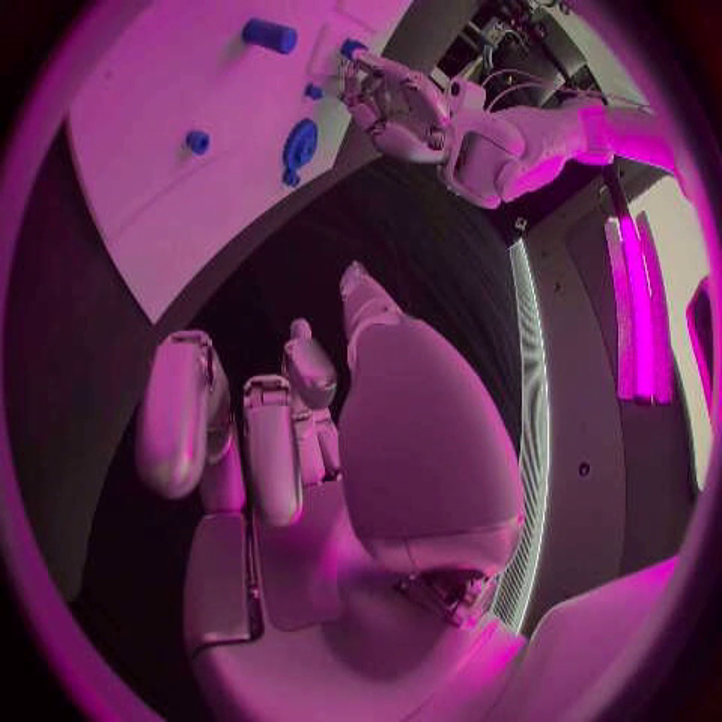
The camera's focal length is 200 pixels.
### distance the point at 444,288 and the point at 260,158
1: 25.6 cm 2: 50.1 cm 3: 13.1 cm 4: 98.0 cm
4: 98.0 cm

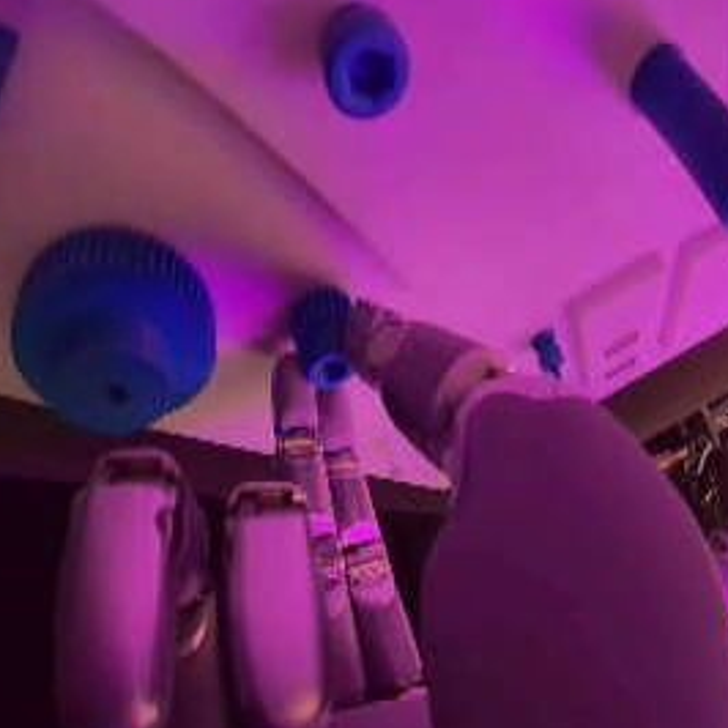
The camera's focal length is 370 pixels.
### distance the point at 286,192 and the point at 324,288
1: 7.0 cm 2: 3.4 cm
2: 3.4 cm

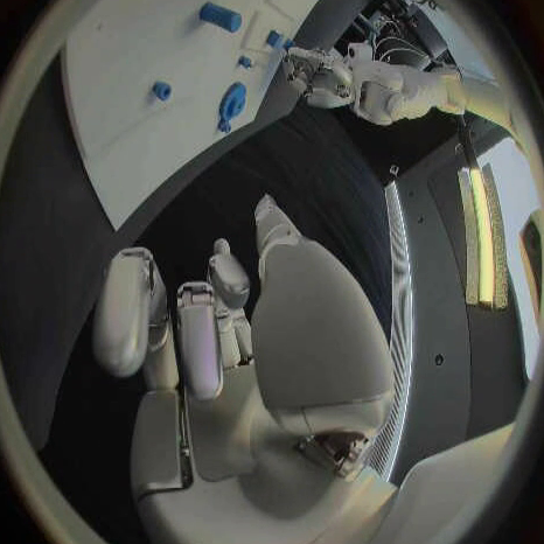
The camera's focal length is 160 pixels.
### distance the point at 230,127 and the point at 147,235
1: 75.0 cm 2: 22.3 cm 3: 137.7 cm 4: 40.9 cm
2: 22.3 cm

